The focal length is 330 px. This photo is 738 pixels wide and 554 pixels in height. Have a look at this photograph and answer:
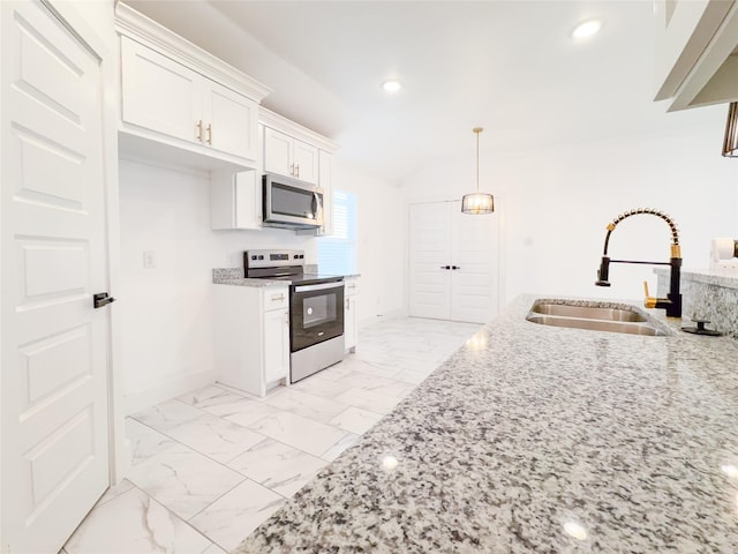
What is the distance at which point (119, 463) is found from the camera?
1.67 m

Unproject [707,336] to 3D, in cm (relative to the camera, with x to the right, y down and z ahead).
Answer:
(106, 19, 105)

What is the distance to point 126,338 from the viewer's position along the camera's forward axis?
7.76 feet

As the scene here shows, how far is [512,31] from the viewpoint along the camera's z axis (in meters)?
2.39

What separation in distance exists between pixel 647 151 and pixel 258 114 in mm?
4690

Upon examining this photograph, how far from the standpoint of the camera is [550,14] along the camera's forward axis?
223 cm

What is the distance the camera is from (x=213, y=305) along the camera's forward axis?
2922mm

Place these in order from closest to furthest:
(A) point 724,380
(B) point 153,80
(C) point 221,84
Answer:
(A) point 724,380, (B) point 153,80, (C) point 221,84

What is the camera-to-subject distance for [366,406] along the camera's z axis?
2.51 metres

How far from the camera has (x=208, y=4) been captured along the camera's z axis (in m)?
2.06

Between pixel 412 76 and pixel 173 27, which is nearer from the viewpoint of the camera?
pixel 173 27

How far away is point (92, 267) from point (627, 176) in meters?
5.58

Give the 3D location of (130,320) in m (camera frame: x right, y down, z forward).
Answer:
(-1.71, 0.31, 2.39)

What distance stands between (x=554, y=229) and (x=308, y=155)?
361 centimetres

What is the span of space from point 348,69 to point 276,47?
61cm

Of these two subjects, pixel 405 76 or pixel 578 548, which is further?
pixel 405 76

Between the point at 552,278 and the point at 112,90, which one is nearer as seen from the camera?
the point at 112,90

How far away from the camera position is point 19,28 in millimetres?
1119

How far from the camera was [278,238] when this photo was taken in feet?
11.5

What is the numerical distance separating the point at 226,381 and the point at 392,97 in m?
3.10

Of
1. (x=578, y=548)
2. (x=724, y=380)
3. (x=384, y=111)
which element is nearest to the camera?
(x=578, y=548)

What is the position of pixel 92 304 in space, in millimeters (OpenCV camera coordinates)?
(-1254, 123, 1511)

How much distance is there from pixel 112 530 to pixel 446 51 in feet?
11.5
